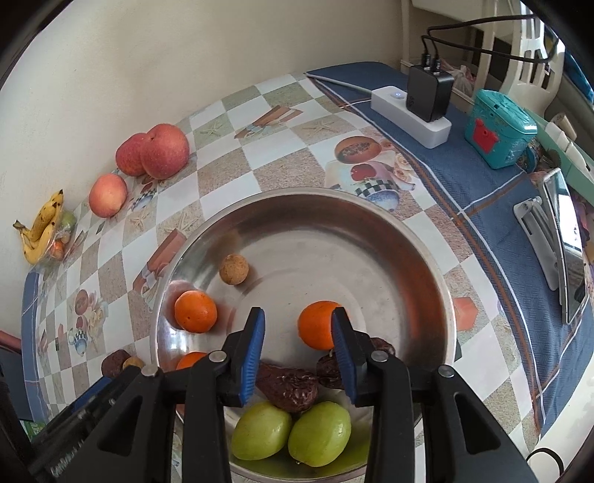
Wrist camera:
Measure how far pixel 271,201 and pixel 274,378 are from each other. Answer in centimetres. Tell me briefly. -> Estimated: 13.5 centimetres.
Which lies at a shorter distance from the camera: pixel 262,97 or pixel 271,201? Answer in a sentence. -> It looks like pixel 271,201 is nearer.
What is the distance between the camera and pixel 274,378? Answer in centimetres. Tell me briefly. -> Depth: 13.4 centimetres.
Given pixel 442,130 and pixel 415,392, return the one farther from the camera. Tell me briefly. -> Looks like pixel 442,130.
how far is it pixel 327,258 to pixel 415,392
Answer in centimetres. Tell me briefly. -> Somewhere around 13.4 centimetres.
